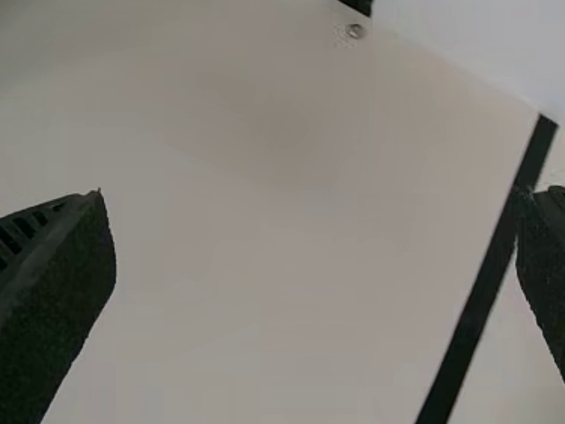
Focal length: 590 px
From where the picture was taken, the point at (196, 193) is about 40 centimeters away.
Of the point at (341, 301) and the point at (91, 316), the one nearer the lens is the point at (91, 316).
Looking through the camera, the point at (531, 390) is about 38 centimeters away.
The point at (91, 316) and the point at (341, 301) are 28 centimeters apart.
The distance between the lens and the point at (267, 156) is 41 centimeters.
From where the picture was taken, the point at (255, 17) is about 45 centimeters away.
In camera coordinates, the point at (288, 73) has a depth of 43 centimeters.
